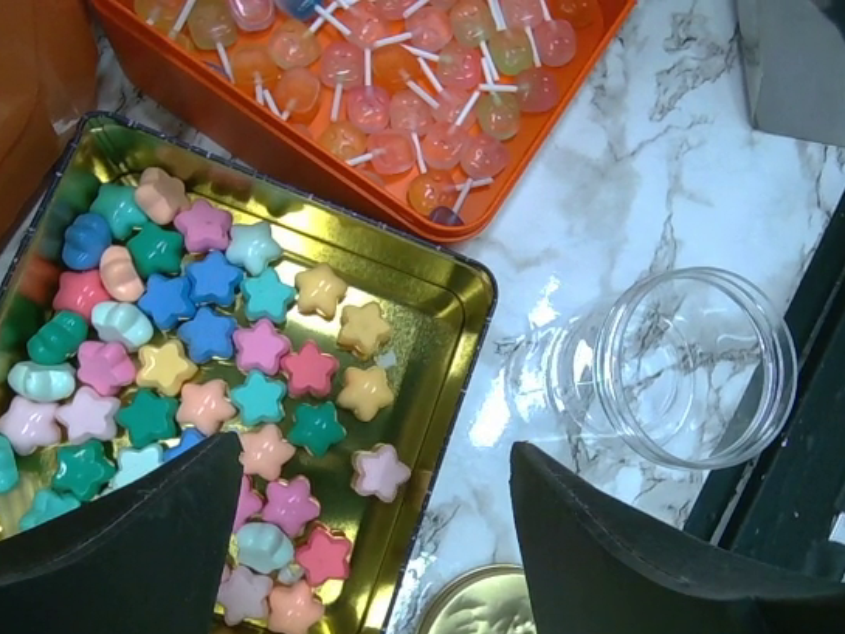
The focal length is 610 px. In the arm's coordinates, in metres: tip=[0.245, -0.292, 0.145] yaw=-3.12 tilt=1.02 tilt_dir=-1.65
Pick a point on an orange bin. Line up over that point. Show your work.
Orange bin: at (186, 81)
Spot straight below the gripper: (340, 458)
Offset right in the picture ≈ -0.064 m
Offset up in the picture ≈ 0.146 m
Picture right, in the arm's axes = (cos(yaw), sin(yaw)) = (cos(-3.12), sin(-3.12)) = (-1.000, -0.022)
Picture up, in the arm's axes = (-sin(yaw), cos(yaw)) = (0.022, -1.000)
Move = offset right × picture right + offset up × picture up = -0.064 × (-1.000, -0.022) + 0.146 × (0.022, -1.000) = (0.067, -0.145) m
Goal = tip + move = (0.245, -0.292) + (0.067, -0.145) = (0.312, -0.437) m
Length of the move = √(0.067² + (-0.145)²) = 0.160 m
Lined up before the move (within 0.02 m)? 0.160 ≥ 0.02, so no
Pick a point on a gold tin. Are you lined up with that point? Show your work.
Gold tin: at (434, 295)
Spot straight below the gripper: (340, 458)
Offset right in the picture ≈ 0.044 m
Offset up in the picture ≈ 0.075 m
Picture right, in the arm's axes = (cos(yaw), sin(yaw)) = (cos(-3.12), sin(-3.12)) = (-1.000, -0.022)
Picture up, in the arm's axes = (-sin(yaw), cos(yaw)) = (0.022, -1.000)
Move = offset right × picture right + offset up × picture up = 0.044 × (-1.000, -0.022) + 0.075 × (0.022, -1.000) = (-0.042, -0.076) m
Goal = tip + move = (0.245, -0.292) + (-0.042, -0.076) = (0.203, -0.368) m
Length of the move = √((-0.042)² + (-0.076)²) = 0.087 m
Lined up (within 0.02 m)? 0.087 ≥ 0.02, so no
